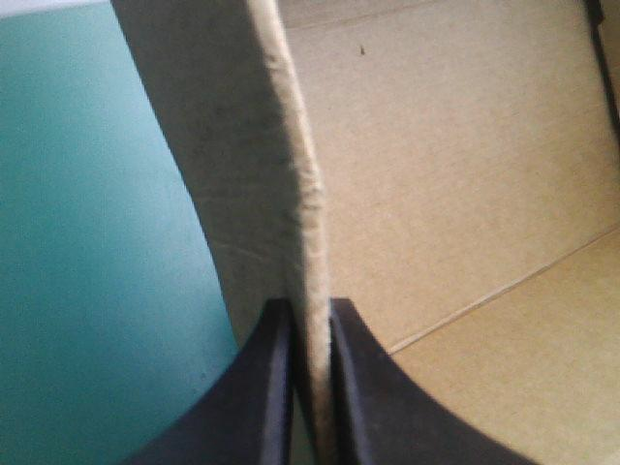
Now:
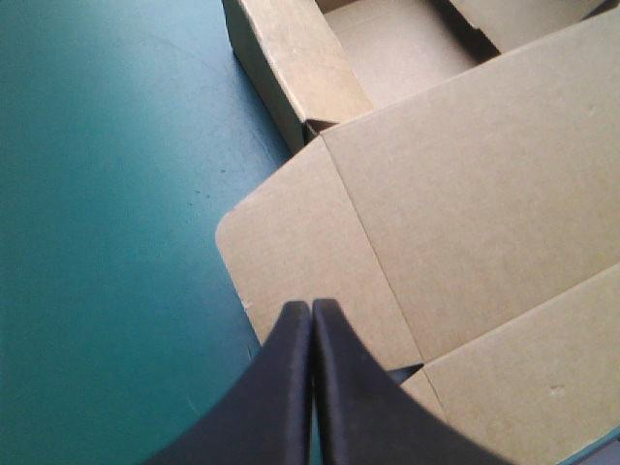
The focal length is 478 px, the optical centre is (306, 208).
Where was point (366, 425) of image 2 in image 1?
on the gripper
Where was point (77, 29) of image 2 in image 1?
[66, 151]
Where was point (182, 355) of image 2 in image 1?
out of view
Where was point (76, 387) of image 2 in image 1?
out of view
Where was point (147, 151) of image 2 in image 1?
[140, 318]
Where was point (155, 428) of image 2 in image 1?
out of view
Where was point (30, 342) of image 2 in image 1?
out of view
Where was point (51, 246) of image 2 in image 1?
[19, 440]
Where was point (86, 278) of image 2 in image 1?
out of view
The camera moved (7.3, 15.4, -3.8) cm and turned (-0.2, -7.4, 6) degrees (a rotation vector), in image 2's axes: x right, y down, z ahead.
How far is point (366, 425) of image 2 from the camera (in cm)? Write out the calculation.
Match in image 1: it moves with the camera, so can't triangulate
Estimated depth ≈ 6.7 cm
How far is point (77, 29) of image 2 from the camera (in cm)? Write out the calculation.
Match in image 1: (66, 151)
Lens distortion: small
With the camera's turn undone = (66, 151) rotated by (0.2, 7.4, -6) degrees = (134, 173)
Parallax in y = 173 - 29 = 144 px
Pixels from centre = 173 - 208 = -35 px
Depth = (focal length × move down - pixels from centre × move ahead) / parallax = (478 × 15.4 - (-35) × (-3.8)) / 144 = (7361.2 - 133) / 144 = 7228.2 / 144 = 50.2 cm
